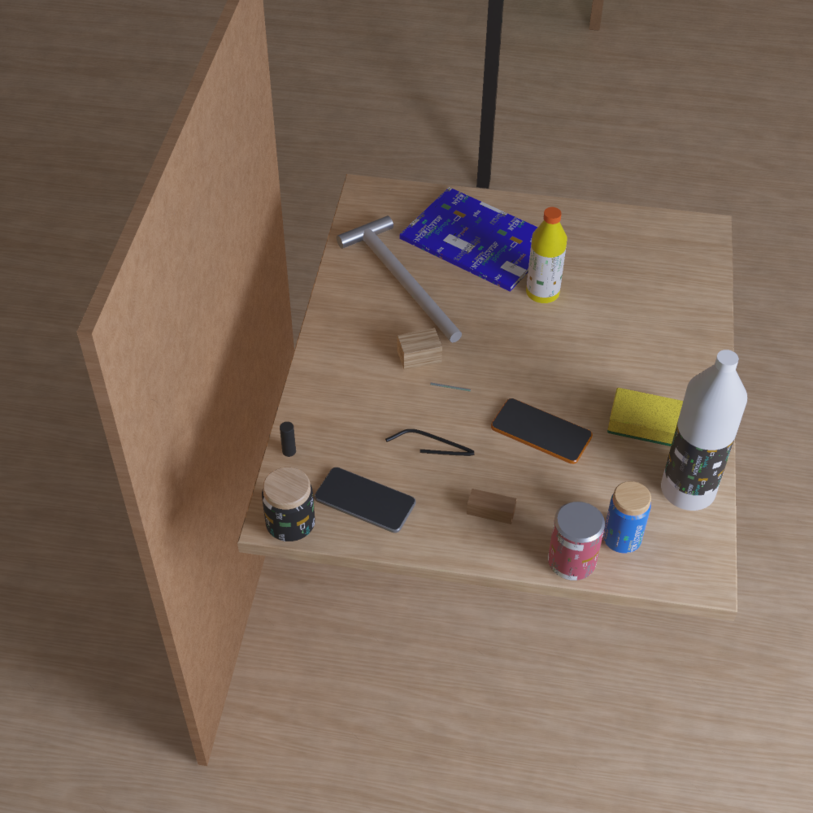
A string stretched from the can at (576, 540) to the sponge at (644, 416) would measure 33 centimetres.
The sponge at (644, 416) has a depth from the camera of 206 centimetres.
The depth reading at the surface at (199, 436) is 220 centimetres.
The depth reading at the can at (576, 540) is 182 centimetres.
